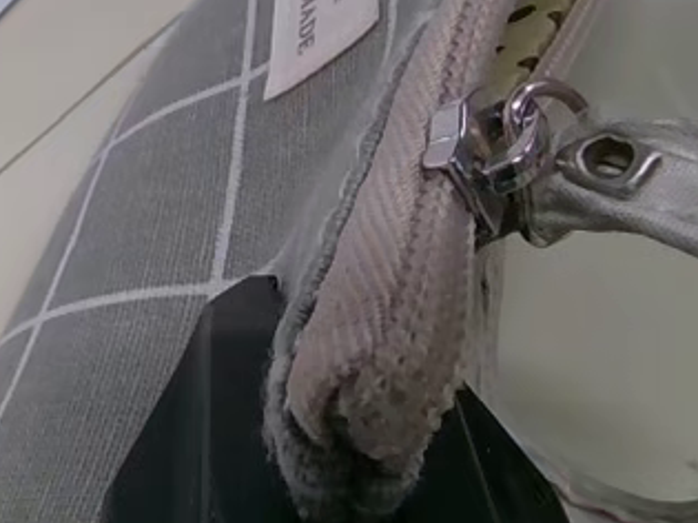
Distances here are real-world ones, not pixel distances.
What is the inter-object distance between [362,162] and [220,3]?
103 millimetres

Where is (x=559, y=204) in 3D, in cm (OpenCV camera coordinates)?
(1.4, -0.4, 6.4)

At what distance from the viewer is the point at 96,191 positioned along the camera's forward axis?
0.484 feet

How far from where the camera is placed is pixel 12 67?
0.275 meters

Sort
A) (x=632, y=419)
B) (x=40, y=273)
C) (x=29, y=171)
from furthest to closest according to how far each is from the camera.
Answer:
(x=29, y=171) → (x=40, y=273) → (x=632, y=419)

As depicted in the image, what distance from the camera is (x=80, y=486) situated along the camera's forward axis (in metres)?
0.106

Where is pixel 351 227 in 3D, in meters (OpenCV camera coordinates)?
(0.000, -0.003, 0.066)

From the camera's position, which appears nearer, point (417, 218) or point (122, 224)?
point (417, 218)

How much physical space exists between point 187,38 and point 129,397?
78 millimetres

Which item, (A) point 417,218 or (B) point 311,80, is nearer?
(A) point 417,218

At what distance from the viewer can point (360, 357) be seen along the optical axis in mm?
59

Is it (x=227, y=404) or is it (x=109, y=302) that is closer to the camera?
(x=227, y=404)

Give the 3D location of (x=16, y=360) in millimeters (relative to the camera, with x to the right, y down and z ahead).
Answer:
(-51, 15, 130)

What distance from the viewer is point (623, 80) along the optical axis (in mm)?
183

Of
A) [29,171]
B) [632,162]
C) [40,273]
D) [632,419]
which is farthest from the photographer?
[29,171]

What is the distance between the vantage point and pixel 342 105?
0.120m

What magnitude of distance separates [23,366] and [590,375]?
0.268 feet

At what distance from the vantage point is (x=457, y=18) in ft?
0.264

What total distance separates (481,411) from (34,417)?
0.237 ft

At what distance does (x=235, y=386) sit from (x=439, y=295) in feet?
0.061

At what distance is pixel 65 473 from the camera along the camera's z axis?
4.28 inches

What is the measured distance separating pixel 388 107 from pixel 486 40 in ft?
0.041

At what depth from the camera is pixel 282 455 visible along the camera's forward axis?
6.2 centimetres
